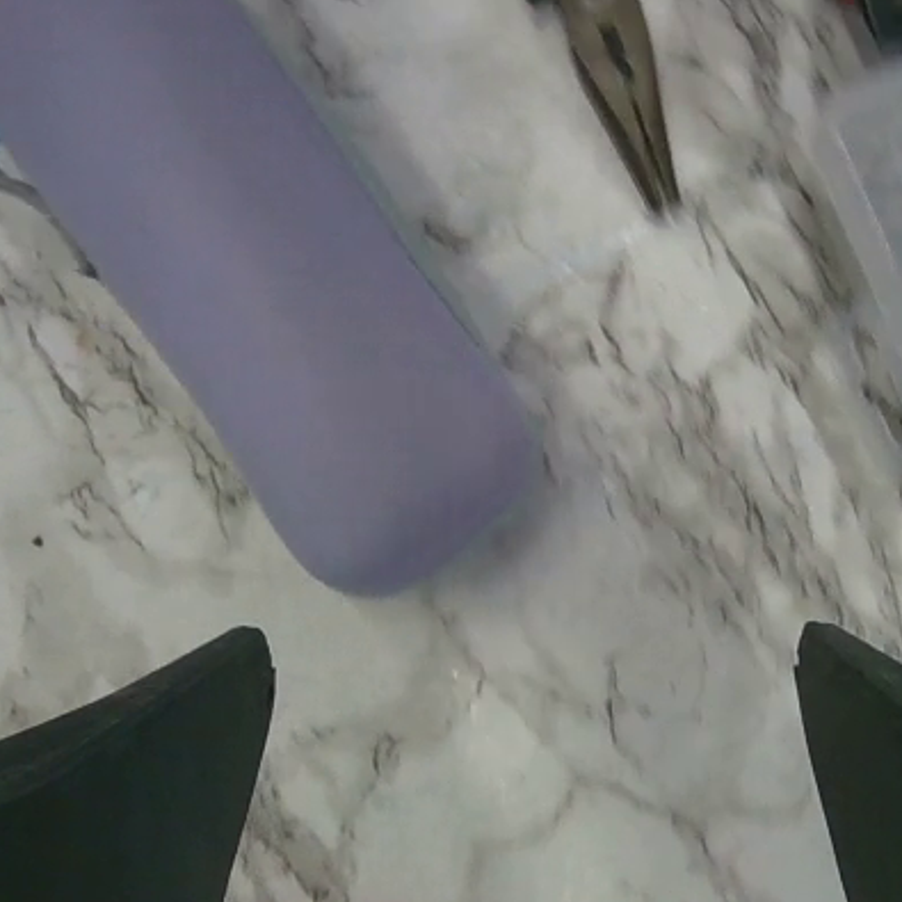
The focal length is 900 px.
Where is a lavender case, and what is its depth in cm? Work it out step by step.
Position in the image: (375, 432)
Edges: (143, 329), (359, 176)
Apparent span = sqrt((359 - 143)^2 + (329 - 176)^2) = 265 px
Actual span: about 6.3 cm
Depth = focal length * actual span / apparent span = 900 * 6.3 / 265 = 21.4 cm
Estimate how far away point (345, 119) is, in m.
0.26
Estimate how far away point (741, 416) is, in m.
0.25
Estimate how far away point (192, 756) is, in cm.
11.7
